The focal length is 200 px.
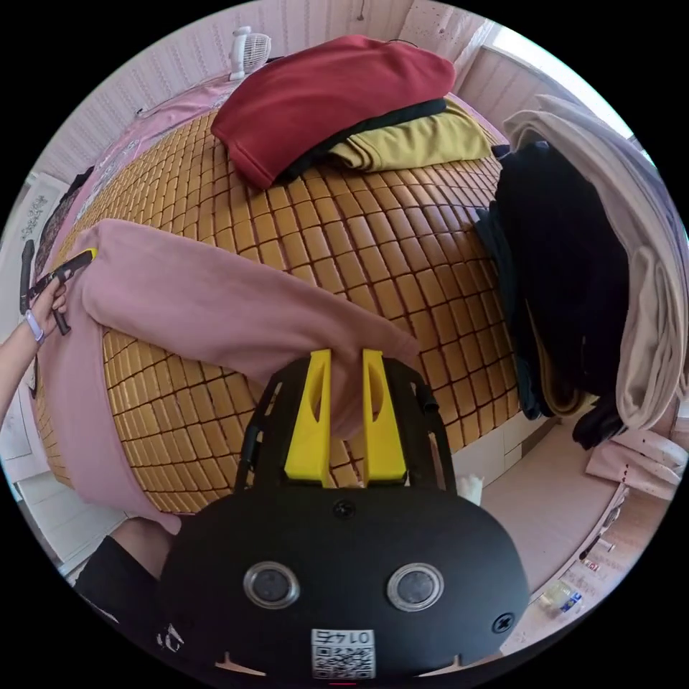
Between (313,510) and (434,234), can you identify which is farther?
(434,234)

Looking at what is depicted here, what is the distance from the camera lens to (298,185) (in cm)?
18.2

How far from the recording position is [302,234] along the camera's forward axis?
0.181 m

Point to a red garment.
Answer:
(331, 94)

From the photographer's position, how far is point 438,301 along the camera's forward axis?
0.184 m

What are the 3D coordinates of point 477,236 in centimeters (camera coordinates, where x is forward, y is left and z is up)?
(18.9, -16.2, 14.0)

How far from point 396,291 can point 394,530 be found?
0.181 meters

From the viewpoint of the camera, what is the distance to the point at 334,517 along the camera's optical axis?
4.2 cm

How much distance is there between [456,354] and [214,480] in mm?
293

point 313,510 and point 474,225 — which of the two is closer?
point 313,510

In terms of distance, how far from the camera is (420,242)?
0.186 meters

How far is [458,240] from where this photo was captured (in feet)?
0.615

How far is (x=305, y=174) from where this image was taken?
18.3 cm

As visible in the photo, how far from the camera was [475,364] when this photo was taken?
0.184 meters

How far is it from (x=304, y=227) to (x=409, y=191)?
13.3cm

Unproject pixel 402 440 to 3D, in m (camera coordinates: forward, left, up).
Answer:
(0.068, -0.021, -0.032)
